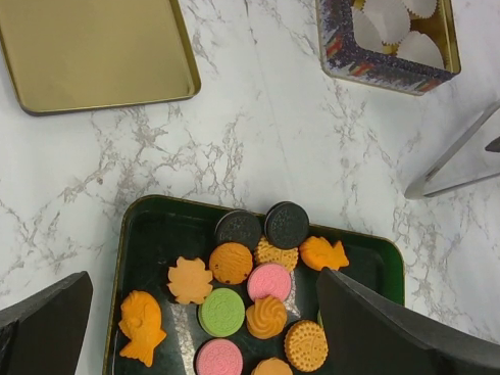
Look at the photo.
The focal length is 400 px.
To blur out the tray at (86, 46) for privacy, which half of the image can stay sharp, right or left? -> right
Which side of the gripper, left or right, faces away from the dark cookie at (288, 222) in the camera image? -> left
